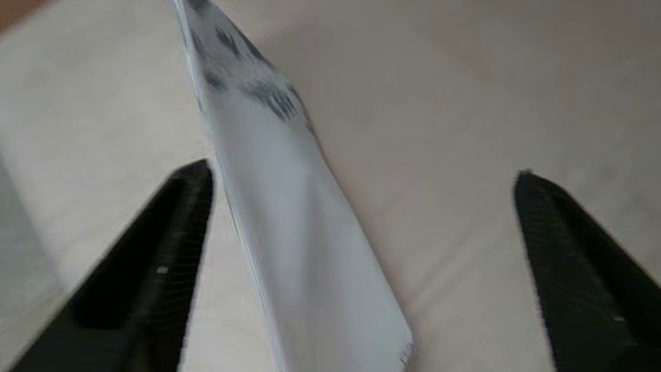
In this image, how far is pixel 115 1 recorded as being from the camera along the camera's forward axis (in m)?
0.363

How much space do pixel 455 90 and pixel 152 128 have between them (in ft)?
0.576

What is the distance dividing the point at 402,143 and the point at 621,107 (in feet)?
0.361

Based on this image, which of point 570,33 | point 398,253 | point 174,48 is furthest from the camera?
point 174,48

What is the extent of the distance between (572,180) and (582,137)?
25 mm

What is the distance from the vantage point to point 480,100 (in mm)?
278

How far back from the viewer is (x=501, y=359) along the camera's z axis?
0.213 metres

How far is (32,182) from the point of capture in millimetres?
310

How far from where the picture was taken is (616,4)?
291mm

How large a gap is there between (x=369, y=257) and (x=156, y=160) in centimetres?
13.7

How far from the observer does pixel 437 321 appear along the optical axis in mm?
226

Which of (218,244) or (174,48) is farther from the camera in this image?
(174,48)

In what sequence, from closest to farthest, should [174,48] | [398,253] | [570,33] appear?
[398,253] < [570,33] < [174,48]

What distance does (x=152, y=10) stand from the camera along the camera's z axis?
353mm

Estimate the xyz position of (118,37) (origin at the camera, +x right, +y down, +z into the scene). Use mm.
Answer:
(-142, -99, 347)

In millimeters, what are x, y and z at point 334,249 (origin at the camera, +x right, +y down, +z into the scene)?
(2, 30, 247)

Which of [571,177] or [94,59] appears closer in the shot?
[571,177]

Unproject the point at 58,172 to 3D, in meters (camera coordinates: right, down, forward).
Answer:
(-0.161, -0.008, 0.306)

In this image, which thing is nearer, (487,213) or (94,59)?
(487,213)

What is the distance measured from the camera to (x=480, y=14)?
0.304 meters

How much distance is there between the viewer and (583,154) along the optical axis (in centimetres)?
25.4

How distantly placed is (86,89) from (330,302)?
215 millimetres
